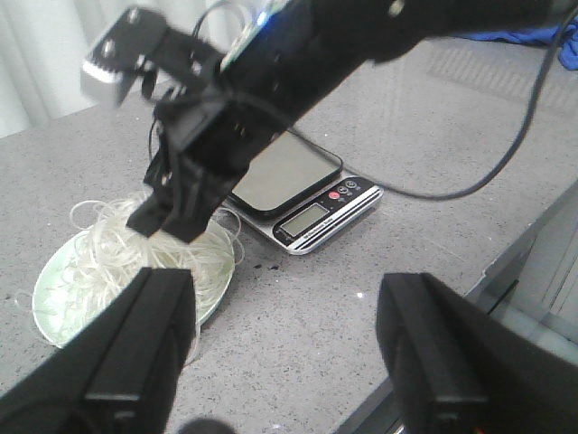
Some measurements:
Operator: Would you say the plate at (50, 303) lies more than 310 millimetres from where the camera is? Return a boolean.
Robot: true
Operator: Does pixel (378, 318) lie beyond 300 millimetres of the camera? Return a boolean.
Robot: false
Operator: which of pixel (146, 96) and pixel (167, 323) does the camera see from farther away
Robot: pixel (146, 96)
Operator: How far is the digital scale at (289, 176) from me, looking through this camera? No need to be exact. Don't use digits.
Robot: five hundred three millimetres
